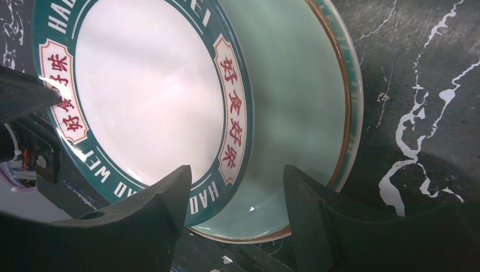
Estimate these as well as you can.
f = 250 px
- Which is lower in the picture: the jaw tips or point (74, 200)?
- point (74, 200)
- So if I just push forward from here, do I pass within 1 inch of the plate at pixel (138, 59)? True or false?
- false
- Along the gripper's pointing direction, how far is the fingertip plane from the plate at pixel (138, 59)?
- 77 millimeters
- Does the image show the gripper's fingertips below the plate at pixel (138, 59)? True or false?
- true
